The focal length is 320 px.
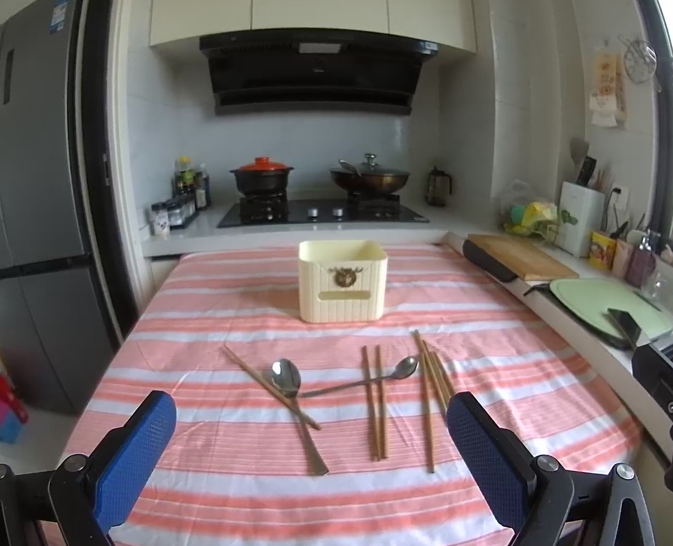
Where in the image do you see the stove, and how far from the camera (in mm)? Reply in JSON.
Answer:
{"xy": [323, 211], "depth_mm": 1232}

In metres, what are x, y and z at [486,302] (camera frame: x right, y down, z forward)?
(0.354, 0.063, 0.700)

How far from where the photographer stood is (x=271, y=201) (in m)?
1.20

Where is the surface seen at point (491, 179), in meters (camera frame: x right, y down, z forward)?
(0.607, -0.374, 1.120)

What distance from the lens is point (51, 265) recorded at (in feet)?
2.67

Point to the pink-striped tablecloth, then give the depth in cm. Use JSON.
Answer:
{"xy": [235, 509], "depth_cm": 25.0}

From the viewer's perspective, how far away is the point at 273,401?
1.352 ft

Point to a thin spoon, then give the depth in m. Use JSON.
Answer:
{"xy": [368, 380], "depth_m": 0.455}

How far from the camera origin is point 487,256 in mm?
832

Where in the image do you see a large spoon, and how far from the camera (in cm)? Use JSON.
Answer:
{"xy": [292, 389], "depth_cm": 42.5}

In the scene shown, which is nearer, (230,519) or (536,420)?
(230,519)

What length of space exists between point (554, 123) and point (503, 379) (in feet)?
3.38

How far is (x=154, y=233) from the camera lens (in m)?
0.99

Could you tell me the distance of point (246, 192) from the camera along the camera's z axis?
1.18 metres

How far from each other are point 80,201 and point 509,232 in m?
1.49

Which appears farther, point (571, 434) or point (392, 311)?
point (392, 311)

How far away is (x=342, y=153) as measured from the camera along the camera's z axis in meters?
1.47

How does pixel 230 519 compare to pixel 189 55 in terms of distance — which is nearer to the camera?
pixel 230 519

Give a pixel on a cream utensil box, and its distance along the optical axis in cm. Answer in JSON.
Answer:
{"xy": [343, 280], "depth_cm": 57.6}

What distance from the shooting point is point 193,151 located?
4.416 ft

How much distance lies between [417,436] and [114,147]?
39.82 inches

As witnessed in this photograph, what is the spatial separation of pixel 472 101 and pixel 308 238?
0.93 metres

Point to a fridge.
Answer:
(20,206)
